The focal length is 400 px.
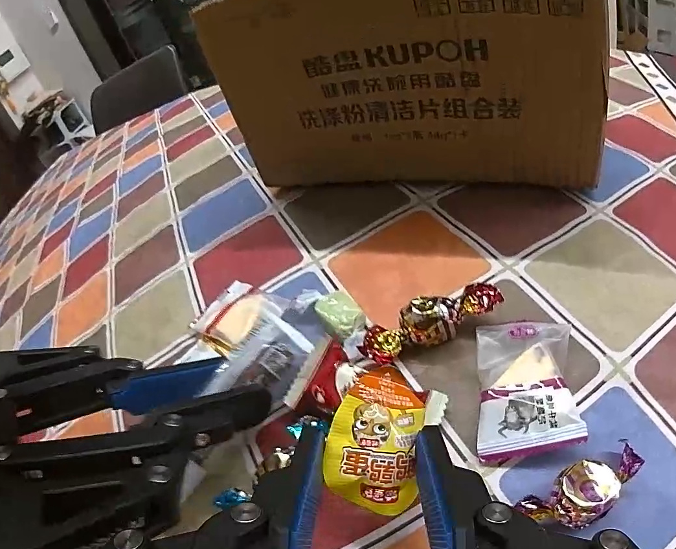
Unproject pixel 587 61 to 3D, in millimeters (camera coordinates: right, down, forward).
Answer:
(115, -109, 145)

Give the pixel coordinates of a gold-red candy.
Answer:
(429,321)

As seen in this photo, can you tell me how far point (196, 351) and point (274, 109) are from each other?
6.07 inches

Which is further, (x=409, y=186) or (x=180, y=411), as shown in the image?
(x=409, y=186)

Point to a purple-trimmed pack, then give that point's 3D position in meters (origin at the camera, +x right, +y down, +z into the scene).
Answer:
(529, 395), at (0.072, 0.044, 0.132)

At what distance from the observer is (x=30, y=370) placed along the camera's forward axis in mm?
124

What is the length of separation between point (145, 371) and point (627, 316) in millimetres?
212

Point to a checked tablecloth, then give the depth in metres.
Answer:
(591,279), 0.168 metres

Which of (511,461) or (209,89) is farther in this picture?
(209,89)

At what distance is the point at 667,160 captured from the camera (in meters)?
0.208

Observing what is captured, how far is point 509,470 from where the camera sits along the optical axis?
4.91 inches

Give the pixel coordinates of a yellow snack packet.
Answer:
(374, 454)

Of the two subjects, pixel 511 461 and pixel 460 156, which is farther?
pixel 460 156

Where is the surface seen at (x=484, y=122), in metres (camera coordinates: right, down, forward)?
(0.077, -0.085, 0.197)

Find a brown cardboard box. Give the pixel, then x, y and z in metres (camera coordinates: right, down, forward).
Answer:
[410,85], at (0.037, -0.104, 0.197)

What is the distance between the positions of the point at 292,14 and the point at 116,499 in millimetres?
227

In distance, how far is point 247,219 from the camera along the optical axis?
291mm

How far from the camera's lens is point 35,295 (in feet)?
1.196

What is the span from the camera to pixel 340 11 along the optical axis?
0.576ft

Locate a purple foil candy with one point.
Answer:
[585,489]

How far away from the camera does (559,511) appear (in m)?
0.099

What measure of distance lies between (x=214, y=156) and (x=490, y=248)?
0.313m

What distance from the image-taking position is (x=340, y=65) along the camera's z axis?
0.201m
